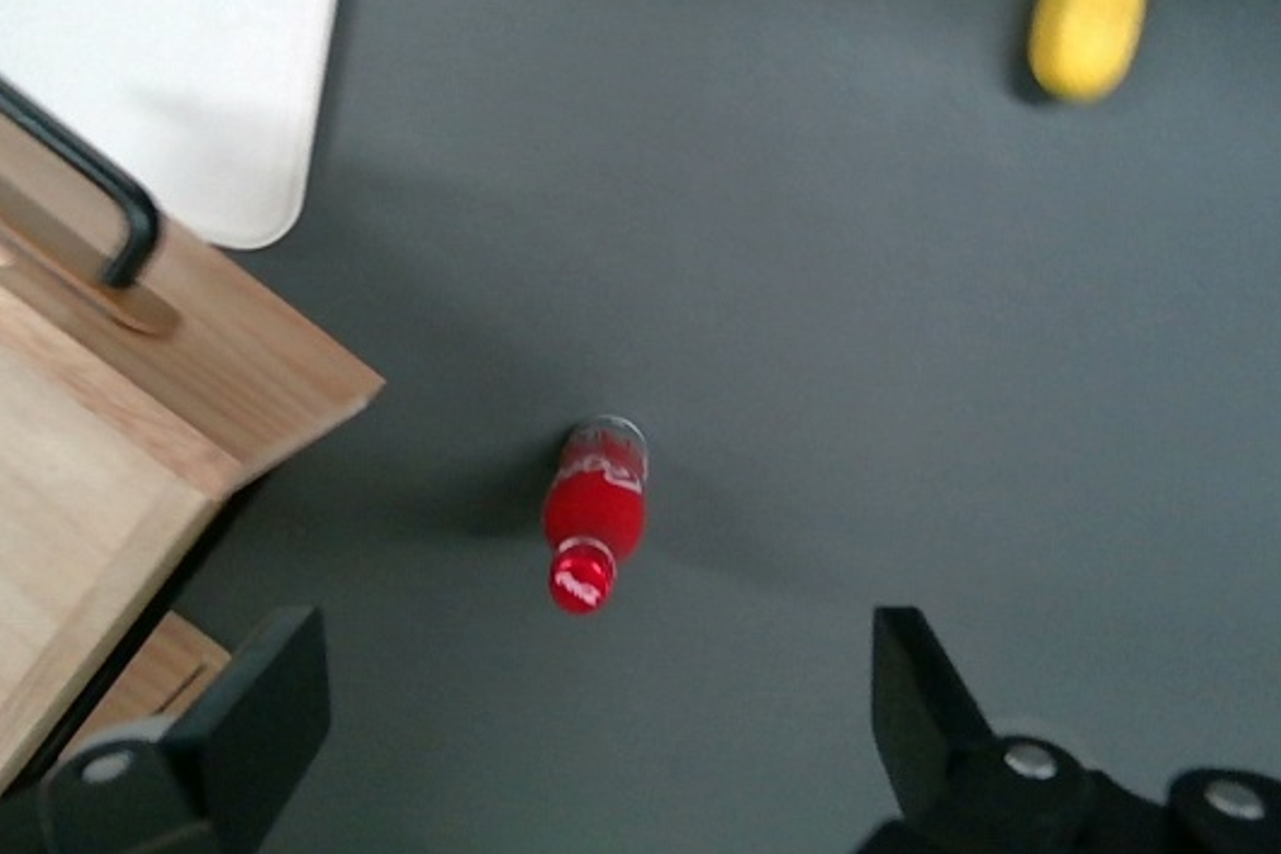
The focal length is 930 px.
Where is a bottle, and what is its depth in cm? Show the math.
Location: (597, 510)
Edge pixels: (543, 511), (642, 518)
Size in the image = √((642 − 543)² + (518 − 511)²) = 99 px
Physical size ≈ 5.0 cm
Distance from the camera = focal length × physical size / size in the image = 930 × 5.0 / 99 = 47.0 cm
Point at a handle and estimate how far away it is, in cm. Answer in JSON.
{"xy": [141, 220], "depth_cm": 29.6}
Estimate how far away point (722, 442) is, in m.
0.592
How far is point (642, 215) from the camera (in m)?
0.572
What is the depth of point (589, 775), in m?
0.624
